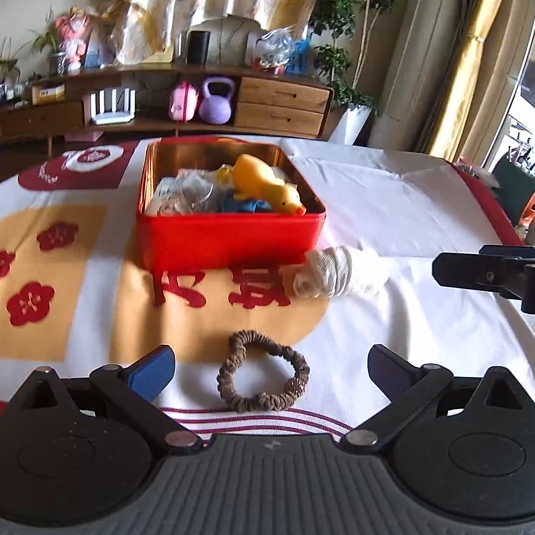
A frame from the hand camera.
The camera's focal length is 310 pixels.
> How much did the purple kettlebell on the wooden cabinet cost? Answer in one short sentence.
I can't tell its price from the photo.
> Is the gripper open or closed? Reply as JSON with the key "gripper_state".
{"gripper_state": "open"}
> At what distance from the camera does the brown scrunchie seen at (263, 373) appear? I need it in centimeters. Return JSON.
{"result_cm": 22.7}
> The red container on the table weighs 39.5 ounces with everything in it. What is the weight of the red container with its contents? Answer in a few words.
39.5 ounces
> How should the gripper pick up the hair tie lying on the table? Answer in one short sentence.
Pinch one side of the fabric ring gently and lift it straight up.
